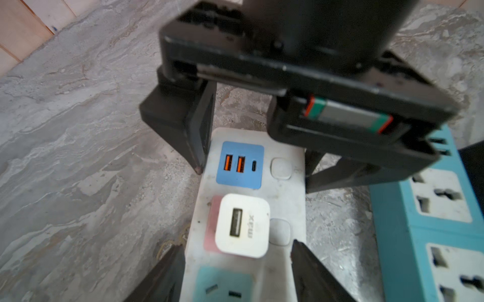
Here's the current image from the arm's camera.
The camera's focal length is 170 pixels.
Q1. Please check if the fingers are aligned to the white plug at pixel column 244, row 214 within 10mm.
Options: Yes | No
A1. No

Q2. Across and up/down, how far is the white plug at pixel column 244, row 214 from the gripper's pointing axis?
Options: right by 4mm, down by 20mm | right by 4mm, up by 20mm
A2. right by 4mm, up by 20mm

